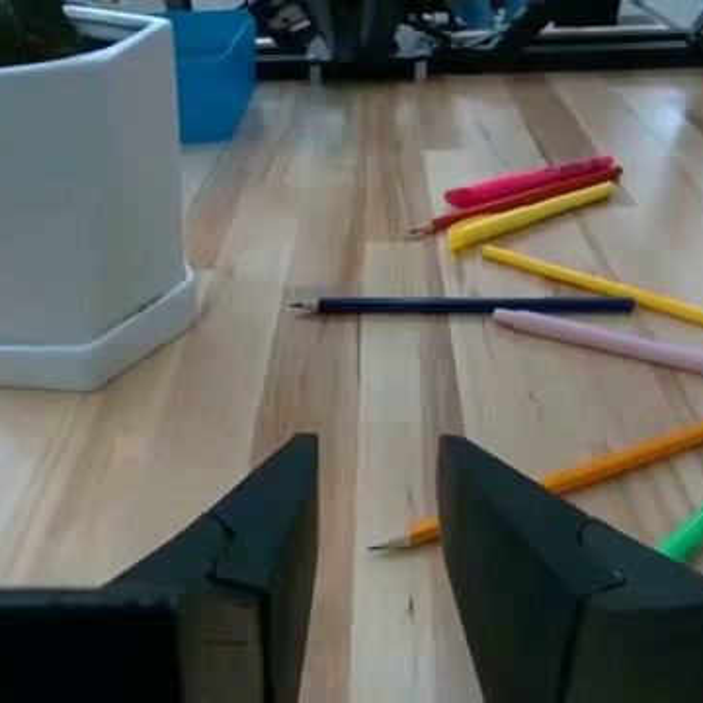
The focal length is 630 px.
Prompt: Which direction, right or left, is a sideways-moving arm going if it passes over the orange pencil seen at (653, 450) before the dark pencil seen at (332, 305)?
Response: left

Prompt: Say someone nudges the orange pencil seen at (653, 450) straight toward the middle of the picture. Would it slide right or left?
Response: left

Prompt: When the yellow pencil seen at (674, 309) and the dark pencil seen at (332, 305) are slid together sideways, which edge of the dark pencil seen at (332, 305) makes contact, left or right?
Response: right

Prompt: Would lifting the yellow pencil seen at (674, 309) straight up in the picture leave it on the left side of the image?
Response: no

